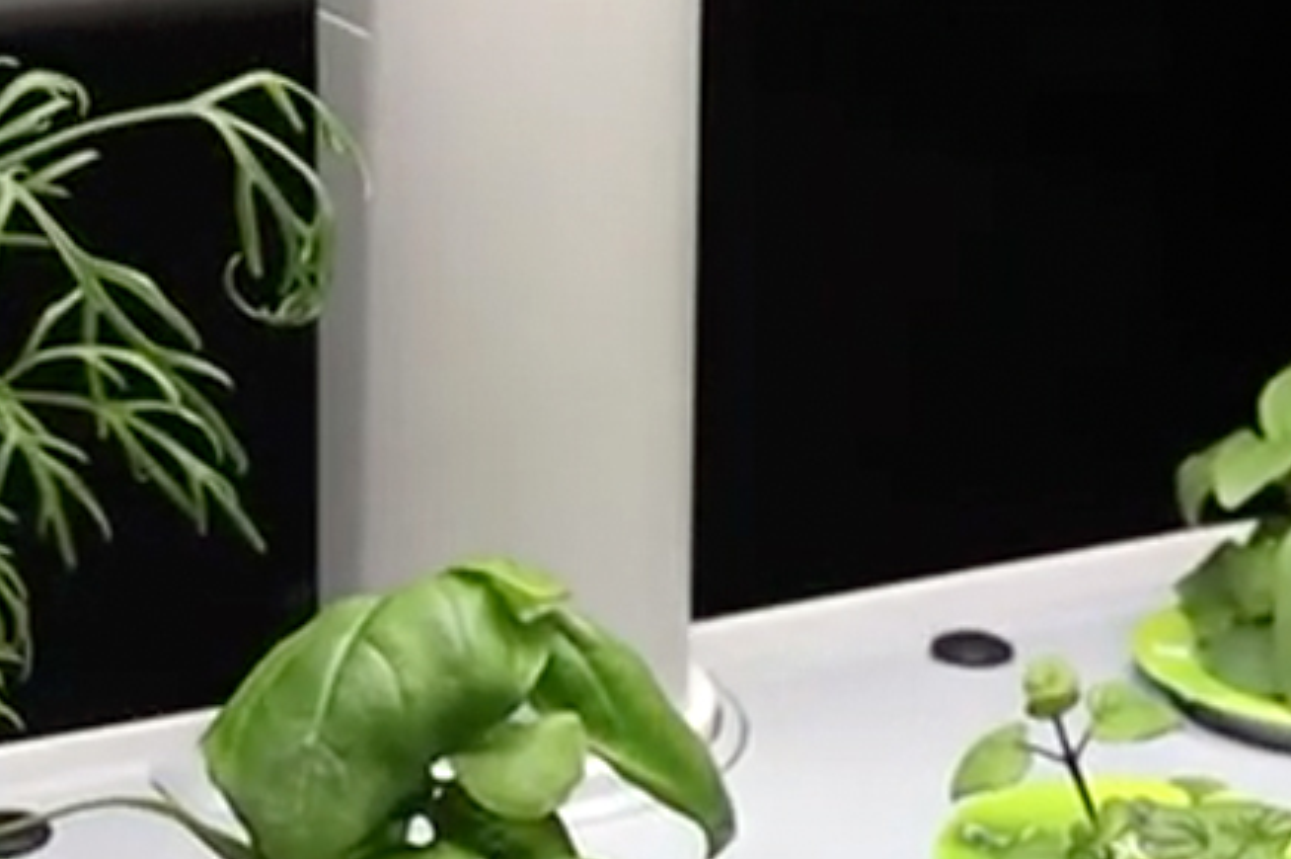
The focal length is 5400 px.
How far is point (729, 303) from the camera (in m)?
0.80
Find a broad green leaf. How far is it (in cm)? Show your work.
Position in the image: (365, 718)
Edges: (244, 819), (501, 602)
Size in the image = sqrt((501 - 244)^2 + (819 - 602)^2) = 336 px
Real size: about 3.6 cm
Distance = focal length * real size / size in the image = 5400 * 3.6 / 336 = 57.9 cm
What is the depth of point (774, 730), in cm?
69.3
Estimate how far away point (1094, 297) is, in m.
0.84
